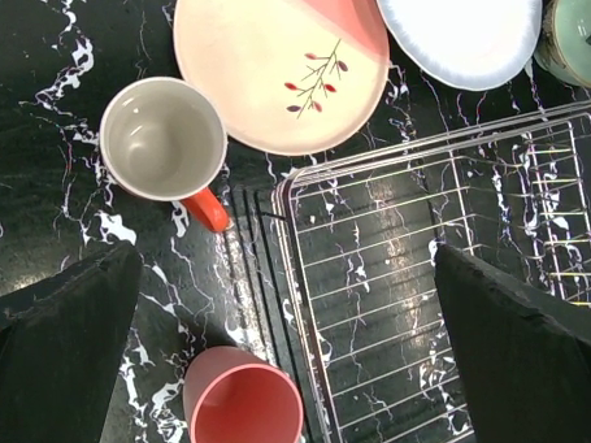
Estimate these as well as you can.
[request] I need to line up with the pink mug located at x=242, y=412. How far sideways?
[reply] Maybe 1.6in to the left.
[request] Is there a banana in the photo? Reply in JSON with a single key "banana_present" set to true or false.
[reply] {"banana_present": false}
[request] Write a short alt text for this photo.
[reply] Cups and plates sit around a wire dish rack on a black marbled surface, with dark gripper fingers at the edges.
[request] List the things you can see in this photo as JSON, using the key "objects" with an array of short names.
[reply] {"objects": ["light mug with an orange-red handle", "pinkish-red cup", "cream and pink plate with a leafy sprig design", "white dish", "green round item", "wire dish rack", "black marbled surface", "dark gripper fingers"]}
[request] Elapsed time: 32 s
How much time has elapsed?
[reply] The elapsed time is 32 seconds.
